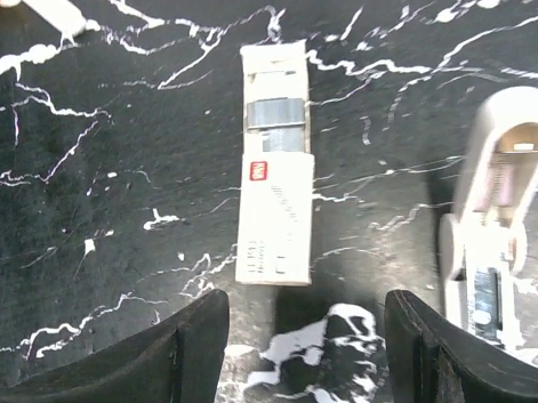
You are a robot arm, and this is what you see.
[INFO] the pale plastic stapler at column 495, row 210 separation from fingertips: 8.3 cm
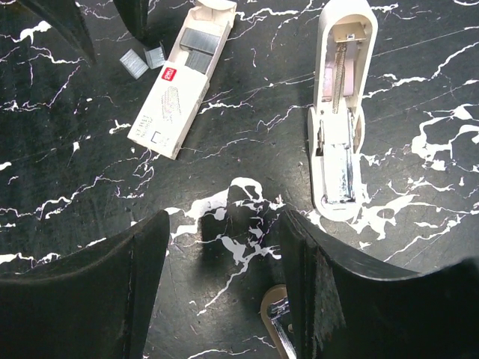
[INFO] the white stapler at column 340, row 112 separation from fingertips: 8.4 cm
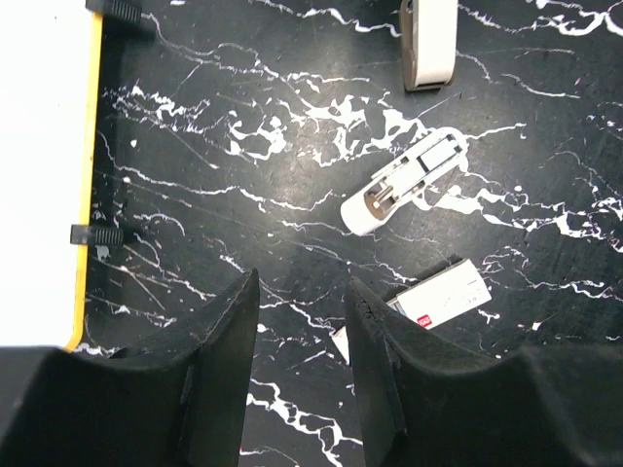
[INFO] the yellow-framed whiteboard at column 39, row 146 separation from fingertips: 19.7 cm
